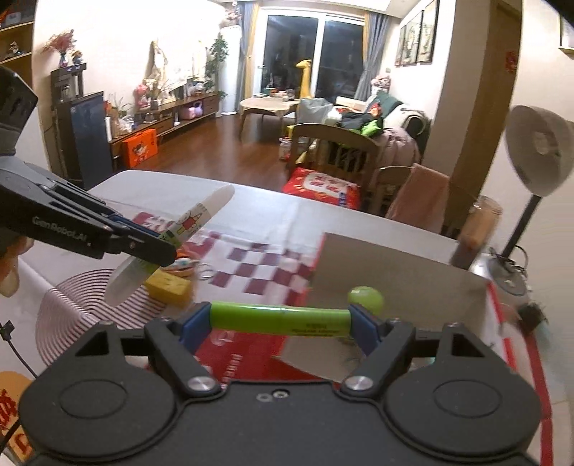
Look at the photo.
The range from the camera to the point at x=192, y=90 is 10.8 feet.
The range from the camera to the lime-green cylindrical marker at x=280, y=319 is 0.4 feet.
The range from the camera to the point at x=463, y=114 is 4.7 feet.
The range from the camera to the yellow block at x=168, y=284 is 1.2 feet.
The range from the camera to the point at x=234, y=38 is 11.1 feet.
The range from the camera to the point at x=158, y=96 is 8.8 feet.
The scene depth at the point at x=158, y=170 is 7.7 feet.
